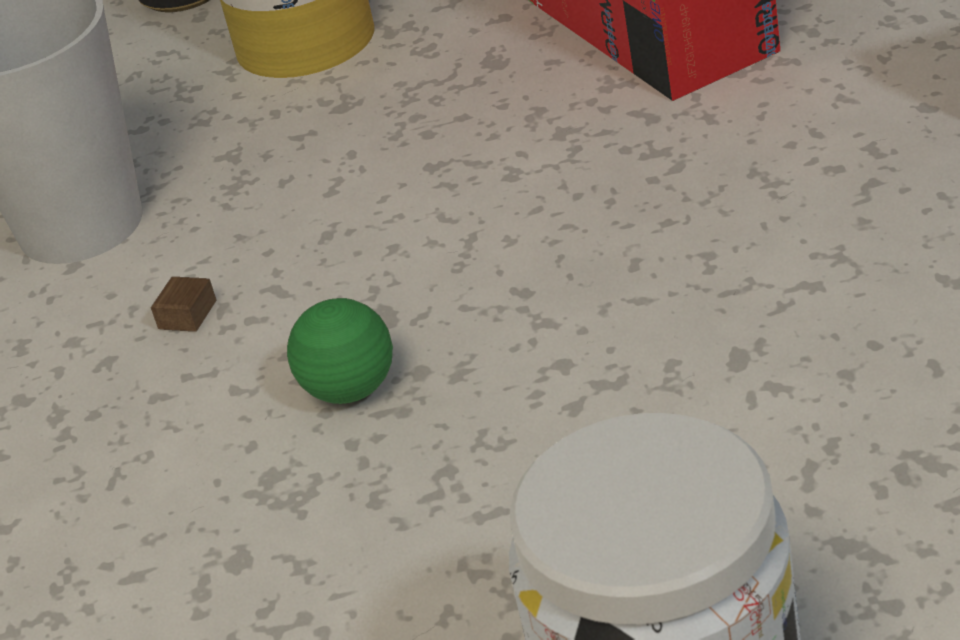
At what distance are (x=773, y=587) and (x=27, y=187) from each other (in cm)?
45.9

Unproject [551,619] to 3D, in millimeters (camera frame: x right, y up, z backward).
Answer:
(20, -86, -562)

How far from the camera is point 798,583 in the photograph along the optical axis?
681 millimetres

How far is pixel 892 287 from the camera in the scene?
800mm

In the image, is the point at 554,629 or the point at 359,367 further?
the point at 359,367

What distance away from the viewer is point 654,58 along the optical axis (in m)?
0.937

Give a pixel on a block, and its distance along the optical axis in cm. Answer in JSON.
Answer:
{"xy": [183, 304], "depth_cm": 85.2}

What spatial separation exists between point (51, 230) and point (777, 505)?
44.3cm

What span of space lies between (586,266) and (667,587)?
0.323m

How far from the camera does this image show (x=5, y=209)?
0.909 m

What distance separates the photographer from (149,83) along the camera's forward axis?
3.430 ft

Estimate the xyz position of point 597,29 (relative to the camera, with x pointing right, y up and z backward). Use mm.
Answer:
(59, 145, -980)

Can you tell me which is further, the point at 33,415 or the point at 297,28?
the point at 297,28

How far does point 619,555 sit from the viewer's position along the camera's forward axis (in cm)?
55.2

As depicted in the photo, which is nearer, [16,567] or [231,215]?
[16,567]

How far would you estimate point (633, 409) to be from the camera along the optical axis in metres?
0.768

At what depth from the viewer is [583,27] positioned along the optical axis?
994 millimetres

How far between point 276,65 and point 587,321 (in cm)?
28.6
